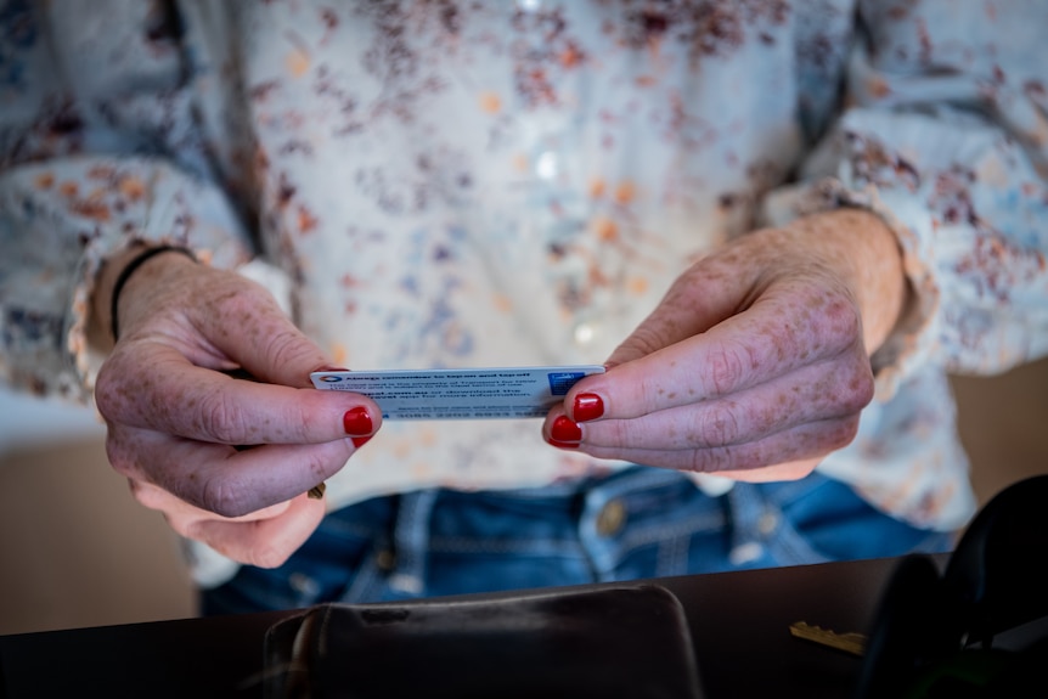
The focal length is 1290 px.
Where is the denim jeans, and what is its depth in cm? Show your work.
Pixel: (565, 540)
Edges: (201, 601), (948, 534)
Apparent size = sqrt((948 - 201)**2 + (601 - 534)**2) = 750 px
Real size ~ 33.3 cm
Depth = focal length * real size / apparent size = 1290 * 33.3 / 750 = 57.3 cm
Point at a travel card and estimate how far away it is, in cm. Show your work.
Pixel: (461, 389)
Edges: (317, 387), (602, 372)
Apparent size = sqrt((602 - 317)**2 + (387 - 372)**2) = 285 px
Real size ~ 8.7 cm
Depth = focal length * real size / apparent size = 1290 * 8.7 / 285 = 39.4 cm
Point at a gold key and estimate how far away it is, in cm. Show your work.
Pixel: (829, 637)
Edges: (789, 627), (865, 647)
Apparent size = sqrt((865 - 789)**2 + (647 - 627)**2) = 79 px
Real size ~ 2.1 cm
Depth = focal length * real size / apparent size = 1290 * 2.1 / 79 = 34.3 cm
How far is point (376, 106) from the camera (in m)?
0.547
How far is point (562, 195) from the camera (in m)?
0.556
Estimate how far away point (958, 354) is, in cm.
55.3
